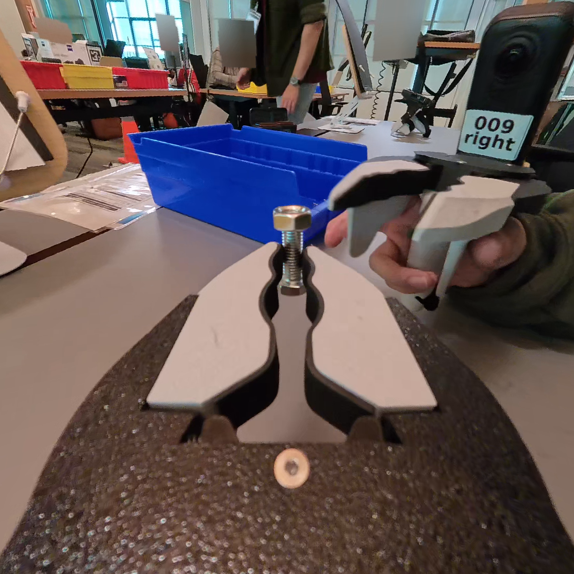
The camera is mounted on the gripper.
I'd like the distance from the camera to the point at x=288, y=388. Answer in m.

~0.205 meters

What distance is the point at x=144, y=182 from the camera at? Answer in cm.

~54.0 centimeters

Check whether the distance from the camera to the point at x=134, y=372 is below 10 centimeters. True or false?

true

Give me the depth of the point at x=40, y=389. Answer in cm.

~19.8 centimeters

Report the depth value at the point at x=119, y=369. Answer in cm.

~7.2 centimeters

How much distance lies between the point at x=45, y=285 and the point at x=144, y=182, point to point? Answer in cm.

~32.5 centimeters

